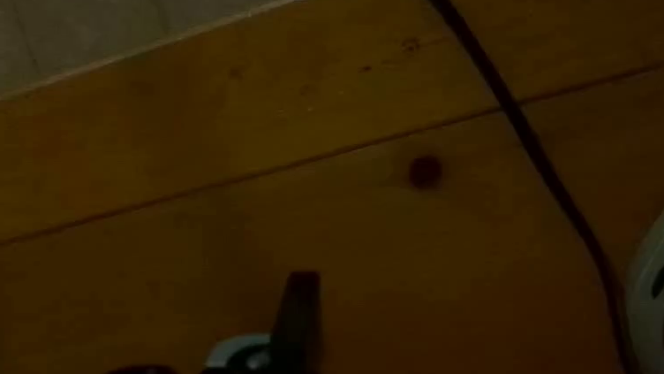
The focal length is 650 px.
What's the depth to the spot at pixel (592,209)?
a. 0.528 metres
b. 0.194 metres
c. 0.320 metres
c.
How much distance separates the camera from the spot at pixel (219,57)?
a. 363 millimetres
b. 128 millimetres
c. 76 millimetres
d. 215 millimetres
a.
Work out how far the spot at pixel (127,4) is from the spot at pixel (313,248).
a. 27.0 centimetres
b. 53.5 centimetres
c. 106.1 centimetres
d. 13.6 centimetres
c.
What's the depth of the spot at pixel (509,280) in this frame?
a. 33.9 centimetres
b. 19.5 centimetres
a.
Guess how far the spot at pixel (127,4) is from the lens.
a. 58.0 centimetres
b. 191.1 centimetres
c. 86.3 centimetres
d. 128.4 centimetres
d.
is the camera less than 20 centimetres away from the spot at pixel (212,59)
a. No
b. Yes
a.
